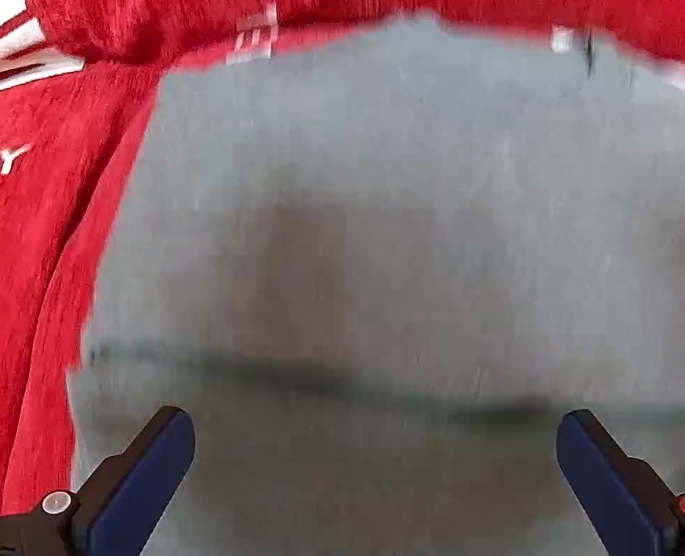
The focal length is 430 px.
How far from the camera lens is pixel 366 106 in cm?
21.0

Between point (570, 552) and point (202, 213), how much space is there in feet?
0.633

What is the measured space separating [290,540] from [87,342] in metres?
0.104

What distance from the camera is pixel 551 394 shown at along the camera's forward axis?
13.4 centimetres

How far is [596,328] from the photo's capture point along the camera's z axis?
0.145 m

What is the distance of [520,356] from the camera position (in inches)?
5.59

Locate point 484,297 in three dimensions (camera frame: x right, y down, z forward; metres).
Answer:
(0.052, 0.007, 0.154)

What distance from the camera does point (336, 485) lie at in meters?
0.125

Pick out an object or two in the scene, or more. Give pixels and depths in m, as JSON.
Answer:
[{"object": "grey garment", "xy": [439, 242], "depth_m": 0.167}]

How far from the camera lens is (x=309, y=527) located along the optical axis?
118 mm

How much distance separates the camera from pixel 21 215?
21.7 centimetres

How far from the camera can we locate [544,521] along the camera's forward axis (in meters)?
0.113

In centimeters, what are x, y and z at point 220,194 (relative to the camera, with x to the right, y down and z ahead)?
(-5.5, -3.7, 18.6)

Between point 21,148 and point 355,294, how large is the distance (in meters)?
0.273

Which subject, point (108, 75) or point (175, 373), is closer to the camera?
point (175, 373)

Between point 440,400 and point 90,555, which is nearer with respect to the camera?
point 90,555

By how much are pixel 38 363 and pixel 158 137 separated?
13.4 cm

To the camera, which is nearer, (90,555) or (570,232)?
(90,555)
